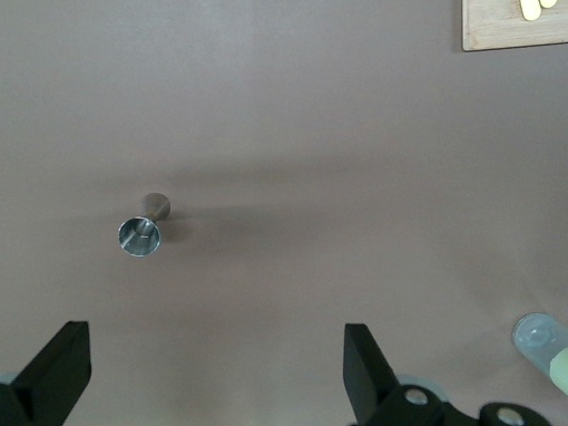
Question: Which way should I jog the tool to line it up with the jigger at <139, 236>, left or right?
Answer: Left.

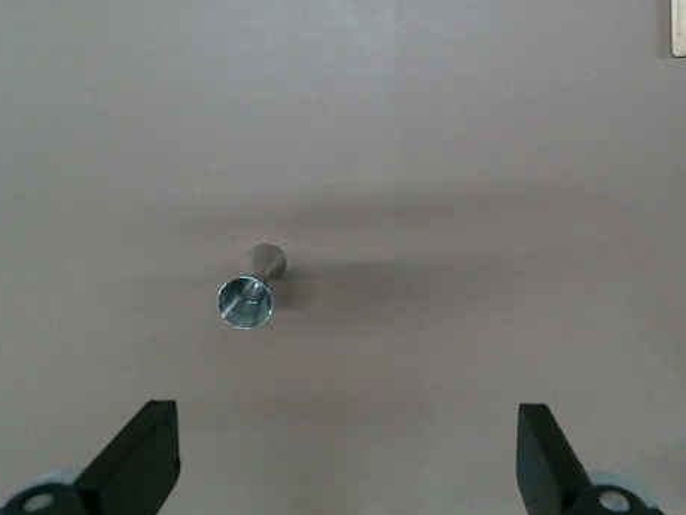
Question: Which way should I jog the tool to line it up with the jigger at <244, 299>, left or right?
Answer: Left.

